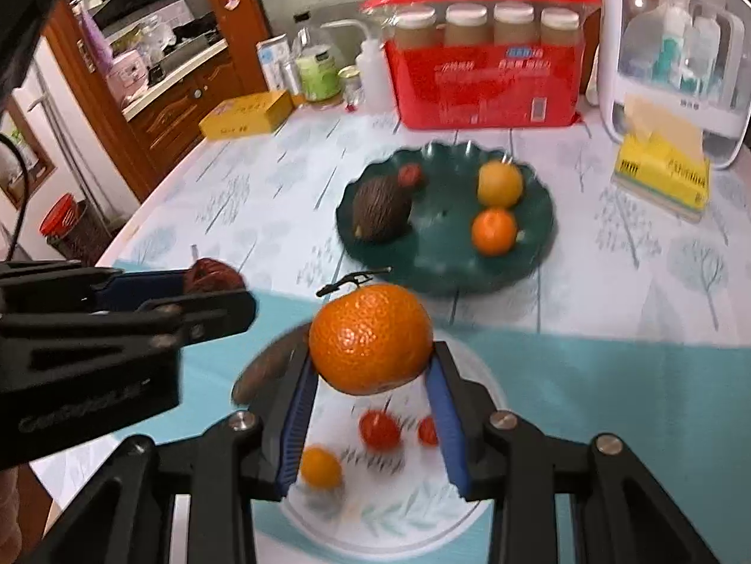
<question>With the dark green scalloped plate located at [437, 258] as the destination, does the larger yellow-orange fruit located at [371, 339] travel closer to the camera or farther from the camera? Format: JSON</question>
<answer>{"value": "farther"}</answer>
<question>is a 2 cm opening between the fingers too small for the larger yellow-orange fruit located at [371, 339]? Format: JSON</question>
<answer>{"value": true}</answer>
